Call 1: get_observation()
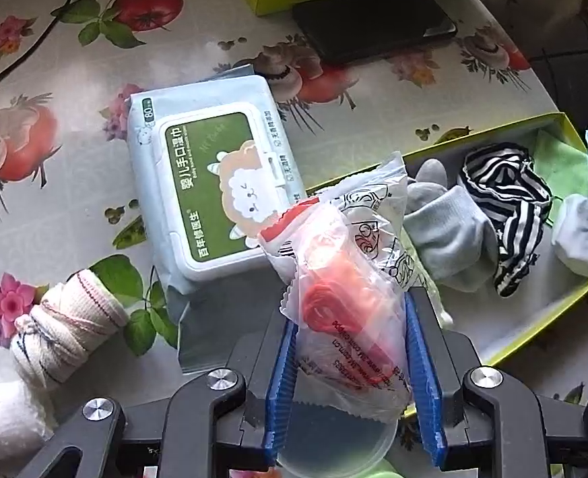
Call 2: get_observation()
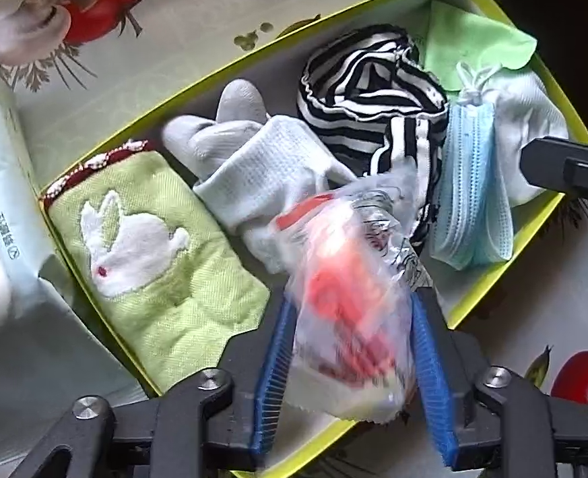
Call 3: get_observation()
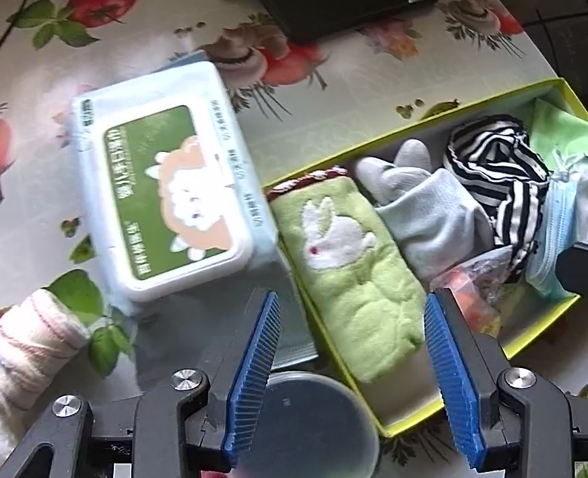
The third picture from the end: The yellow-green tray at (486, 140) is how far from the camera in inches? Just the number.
12.0
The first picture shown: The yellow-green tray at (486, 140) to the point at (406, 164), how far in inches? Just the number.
3.6
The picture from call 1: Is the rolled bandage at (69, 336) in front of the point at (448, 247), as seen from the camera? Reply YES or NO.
YES
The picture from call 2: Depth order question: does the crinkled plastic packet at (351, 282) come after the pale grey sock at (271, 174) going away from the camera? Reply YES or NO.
NO
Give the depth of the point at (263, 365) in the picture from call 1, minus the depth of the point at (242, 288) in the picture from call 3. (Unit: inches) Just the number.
-3.9
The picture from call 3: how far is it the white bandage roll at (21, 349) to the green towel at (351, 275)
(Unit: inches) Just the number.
7.2
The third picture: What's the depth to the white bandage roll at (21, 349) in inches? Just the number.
7.1
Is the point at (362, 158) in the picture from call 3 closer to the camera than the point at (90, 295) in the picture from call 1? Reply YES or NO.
NO
